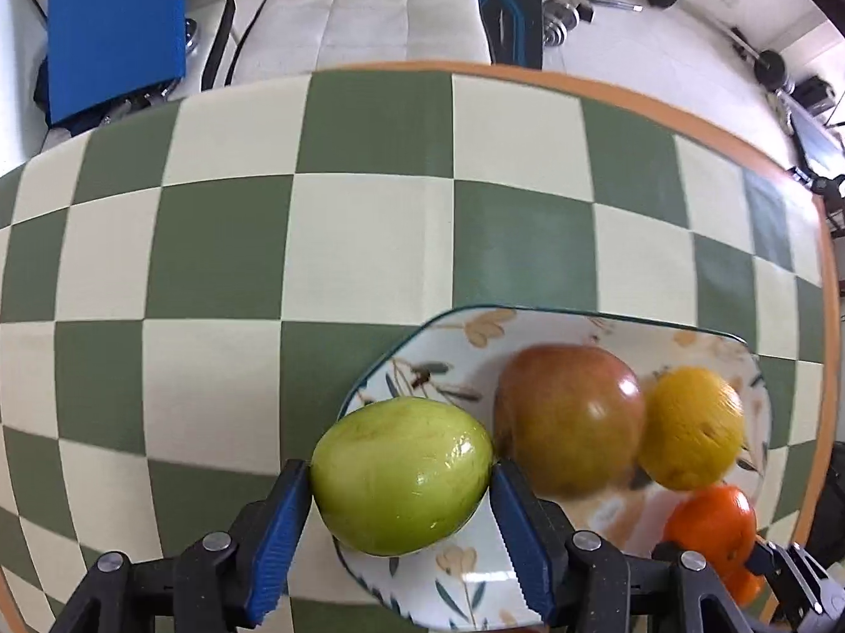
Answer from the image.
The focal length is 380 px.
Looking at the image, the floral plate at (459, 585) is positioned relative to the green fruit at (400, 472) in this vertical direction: down.
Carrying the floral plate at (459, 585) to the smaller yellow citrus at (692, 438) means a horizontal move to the right in the frame.
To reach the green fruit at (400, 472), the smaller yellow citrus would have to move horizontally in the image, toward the left.
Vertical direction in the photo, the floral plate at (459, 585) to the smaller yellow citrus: up.
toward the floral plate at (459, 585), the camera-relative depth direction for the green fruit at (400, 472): farther
